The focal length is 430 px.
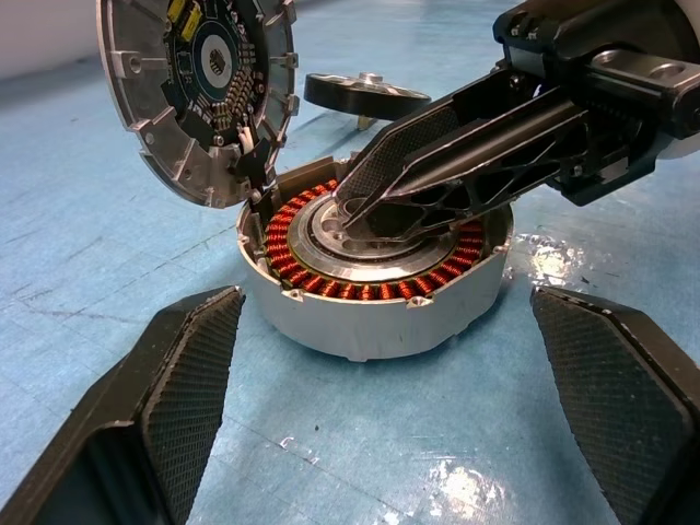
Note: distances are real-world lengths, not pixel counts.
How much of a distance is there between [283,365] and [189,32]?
10.6 centimetres

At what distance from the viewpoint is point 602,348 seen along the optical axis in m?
0.08

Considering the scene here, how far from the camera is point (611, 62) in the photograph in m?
0.11

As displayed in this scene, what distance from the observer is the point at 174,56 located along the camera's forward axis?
12.1 centimetres

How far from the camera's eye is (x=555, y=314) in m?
0.09

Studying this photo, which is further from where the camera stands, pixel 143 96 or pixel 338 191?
pixel 338 191

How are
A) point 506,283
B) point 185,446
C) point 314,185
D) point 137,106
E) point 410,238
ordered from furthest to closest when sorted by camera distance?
point 314,185 → point 506,283 → point 410,238 → point 137,106 → point 185,446

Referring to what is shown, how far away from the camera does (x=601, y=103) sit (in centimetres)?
11.3

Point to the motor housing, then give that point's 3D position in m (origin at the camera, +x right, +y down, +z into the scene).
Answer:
(373, 273), at (0.008, 0.003, 0.135)

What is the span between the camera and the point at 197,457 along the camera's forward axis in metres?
0.08

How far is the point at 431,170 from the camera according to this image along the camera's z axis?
126 mm

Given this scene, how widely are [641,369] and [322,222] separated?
0.364ft

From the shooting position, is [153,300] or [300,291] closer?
[300,291]

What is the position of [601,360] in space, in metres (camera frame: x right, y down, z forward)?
(0.046, 0.018, 0.077)

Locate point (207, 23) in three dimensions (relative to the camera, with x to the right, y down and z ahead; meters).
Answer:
(-0.044, -0.075, 0.133)

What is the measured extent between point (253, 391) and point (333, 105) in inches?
7.47

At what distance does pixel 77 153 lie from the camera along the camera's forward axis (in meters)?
0.30

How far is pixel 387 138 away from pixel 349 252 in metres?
0.04
